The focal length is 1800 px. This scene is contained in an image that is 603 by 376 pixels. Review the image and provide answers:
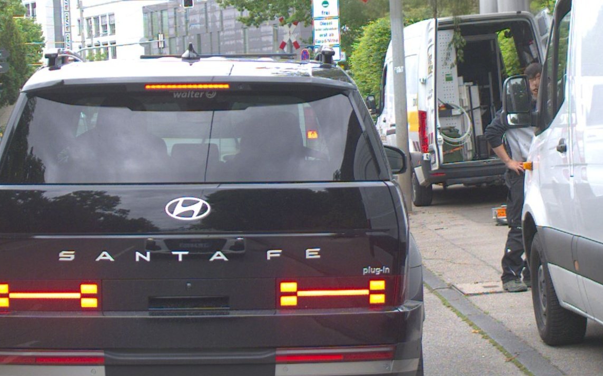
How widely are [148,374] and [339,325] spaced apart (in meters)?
0.75

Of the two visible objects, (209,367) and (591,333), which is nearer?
(209,367)

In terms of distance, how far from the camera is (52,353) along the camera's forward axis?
6.64 meters

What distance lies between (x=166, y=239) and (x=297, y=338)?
62 centimetres

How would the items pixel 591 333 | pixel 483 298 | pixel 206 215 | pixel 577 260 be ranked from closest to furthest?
pixel 206 215 → pixel 577 260 → pixel 591 333 → pixel 483 298

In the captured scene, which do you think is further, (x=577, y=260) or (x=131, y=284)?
(x=577, y=260)

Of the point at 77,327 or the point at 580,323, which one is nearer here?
the point at 77,327

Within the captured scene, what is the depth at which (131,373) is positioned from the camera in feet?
21.7

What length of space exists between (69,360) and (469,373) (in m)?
4.02

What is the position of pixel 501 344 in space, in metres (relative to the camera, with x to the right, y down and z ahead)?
(1.26, 0.99, 11.51)

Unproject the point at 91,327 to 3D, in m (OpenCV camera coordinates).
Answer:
(-0.77, 0.51, 6.65)

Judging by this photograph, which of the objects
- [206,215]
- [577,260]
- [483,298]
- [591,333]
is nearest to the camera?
[206,215]

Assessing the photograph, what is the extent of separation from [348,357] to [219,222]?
0.70m

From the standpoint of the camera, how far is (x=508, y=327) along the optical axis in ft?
40.2

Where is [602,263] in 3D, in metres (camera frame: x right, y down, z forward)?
(1.53, 0.38, 9.21)

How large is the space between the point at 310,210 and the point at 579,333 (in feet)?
14.4

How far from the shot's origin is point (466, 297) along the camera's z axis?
46.6 ft

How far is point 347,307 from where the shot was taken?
22.1ft

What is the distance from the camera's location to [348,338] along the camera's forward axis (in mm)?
6679

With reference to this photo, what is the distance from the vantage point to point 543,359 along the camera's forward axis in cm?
1052

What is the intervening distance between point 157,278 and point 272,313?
0.45m

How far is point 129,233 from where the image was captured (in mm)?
6569

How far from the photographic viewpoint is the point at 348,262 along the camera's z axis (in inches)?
263
